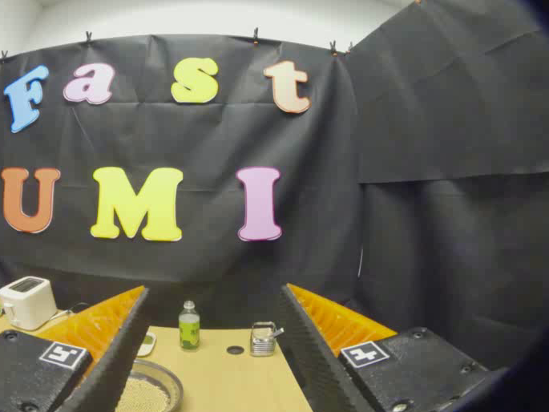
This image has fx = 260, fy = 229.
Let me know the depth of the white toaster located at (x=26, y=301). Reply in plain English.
Somewhere near 0.445 m.
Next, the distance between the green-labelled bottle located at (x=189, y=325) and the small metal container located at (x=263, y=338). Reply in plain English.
It's about 0.220 m.
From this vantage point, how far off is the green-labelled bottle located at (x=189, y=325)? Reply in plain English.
It's 0.618 m away.
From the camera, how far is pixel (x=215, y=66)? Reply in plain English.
Maybe 0.937 m.
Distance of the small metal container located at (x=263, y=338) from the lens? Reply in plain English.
The small metal container located at (x=263, y=338) sits about 0.666 m away.
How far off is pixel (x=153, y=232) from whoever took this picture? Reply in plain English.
Pixel (x=153, y=232) sits about 0.849 m away.
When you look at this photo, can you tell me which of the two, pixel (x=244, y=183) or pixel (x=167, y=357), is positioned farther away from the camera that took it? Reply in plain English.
Probably pixel (x=244, y=183).
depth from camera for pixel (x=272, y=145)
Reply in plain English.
It's roughly 0.984 m from the lens.
